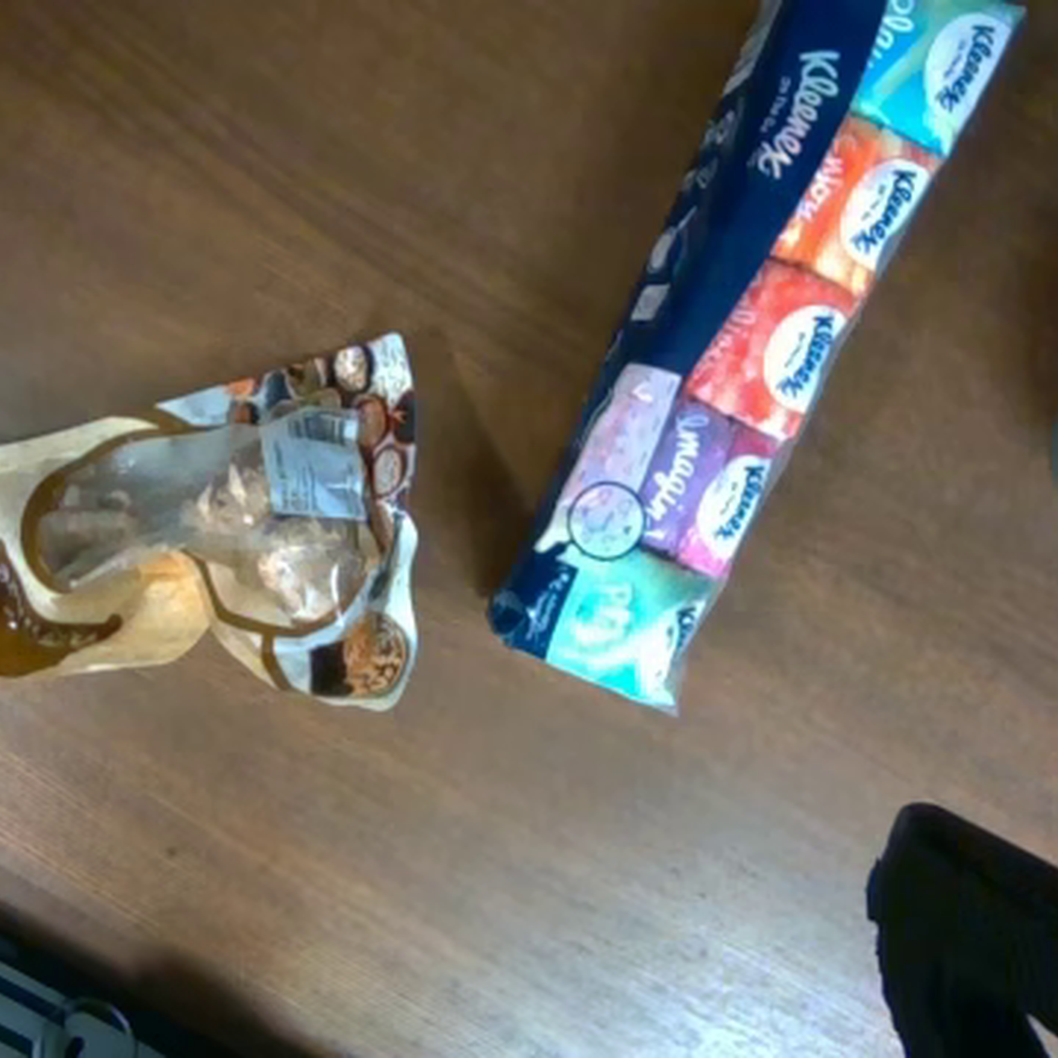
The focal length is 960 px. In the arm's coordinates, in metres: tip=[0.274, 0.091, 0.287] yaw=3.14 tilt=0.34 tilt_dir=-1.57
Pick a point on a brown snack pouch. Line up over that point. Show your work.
Brown snack pouch: pixel (195, 515)
Where the gripper would land: (396, 541)
Offset right in the picture ≈ -0.075 m
Offset up in the picture ≈ 0.008 m
Picture right, in the arm's axes = (cos(yaw), sin(yaw)) = (cos(3.14), sin(3.14)) = (-1.000, 0.002)
Picture up, in the arm's axes = (-sin(yaw), cos(yaw)) = (-0.002, -1.000)
Move = offset right × picture right + offset up × picture up = -0.075 × (-1.000, 0.002) + 0.008 × (-0.002, -1.000) = (0.075, -0.008) m
Goal = tip + move = (0.274, 0.091) + (0.075, -0.008) = (0.349, 0.083) m
Distance to move = √(0.075² + (-0.008)²) = 0.075 m
Lined up before the move (within 0.02 m)? 0.075 ≥ 0.02, so no
